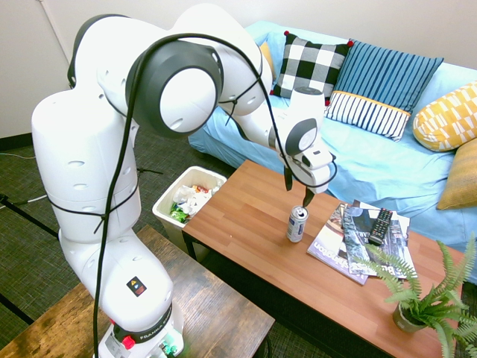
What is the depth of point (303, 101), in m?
0.667
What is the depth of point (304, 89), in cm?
68.0
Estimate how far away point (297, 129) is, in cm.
63.9
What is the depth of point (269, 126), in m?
0.667
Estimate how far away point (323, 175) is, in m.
0.749
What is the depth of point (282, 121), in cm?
65.3
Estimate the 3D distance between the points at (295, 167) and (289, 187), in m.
0.116
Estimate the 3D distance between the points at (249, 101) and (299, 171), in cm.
40.0
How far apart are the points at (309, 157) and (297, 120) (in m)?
0.126
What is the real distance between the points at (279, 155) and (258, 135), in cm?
22.6
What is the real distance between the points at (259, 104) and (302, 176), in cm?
37.4
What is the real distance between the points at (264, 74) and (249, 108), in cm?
5.7
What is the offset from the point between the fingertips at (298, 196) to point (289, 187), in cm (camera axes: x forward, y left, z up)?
2.0, 2.4, 2.7
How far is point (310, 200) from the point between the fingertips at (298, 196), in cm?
5.8
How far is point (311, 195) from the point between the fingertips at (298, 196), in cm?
7.7
